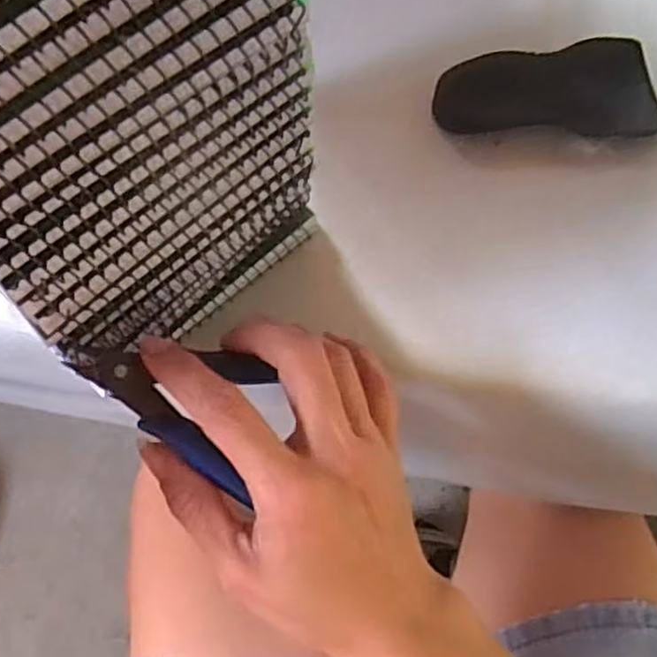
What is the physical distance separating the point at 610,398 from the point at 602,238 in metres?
0.085

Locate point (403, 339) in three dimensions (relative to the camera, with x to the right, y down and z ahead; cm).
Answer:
(3.5, 0.5, 32.2)

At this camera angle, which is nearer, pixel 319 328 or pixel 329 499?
pixel 329 499

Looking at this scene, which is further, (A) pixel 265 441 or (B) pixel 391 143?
(B) pixel 391 143

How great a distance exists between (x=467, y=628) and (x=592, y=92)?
10.42 inches

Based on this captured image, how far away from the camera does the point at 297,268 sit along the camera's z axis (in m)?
0.334

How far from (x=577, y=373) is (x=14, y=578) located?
38.10 inches

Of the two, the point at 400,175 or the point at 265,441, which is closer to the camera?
the point at 265,441

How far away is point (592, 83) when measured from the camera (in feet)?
1.151

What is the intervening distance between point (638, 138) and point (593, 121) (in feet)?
0.083

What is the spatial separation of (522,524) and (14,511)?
2.773 ft

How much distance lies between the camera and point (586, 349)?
0.325m

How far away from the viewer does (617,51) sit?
359 mm

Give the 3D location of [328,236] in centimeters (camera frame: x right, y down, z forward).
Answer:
(0.0, -4.6, 34.1)

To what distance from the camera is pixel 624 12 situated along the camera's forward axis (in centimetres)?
38.6

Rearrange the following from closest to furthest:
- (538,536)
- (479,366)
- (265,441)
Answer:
(265,441)
(479,366)
(538,536)

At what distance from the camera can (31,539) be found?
103.9 cm

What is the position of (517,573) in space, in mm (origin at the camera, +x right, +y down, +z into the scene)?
(127, 165, 464)

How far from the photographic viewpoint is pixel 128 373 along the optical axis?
251mm

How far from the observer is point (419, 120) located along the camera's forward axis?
0.355m

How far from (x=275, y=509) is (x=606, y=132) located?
0.256m

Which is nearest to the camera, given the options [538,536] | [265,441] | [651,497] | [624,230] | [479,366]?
[265,441]

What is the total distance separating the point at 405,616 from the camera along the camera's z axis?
0.249m
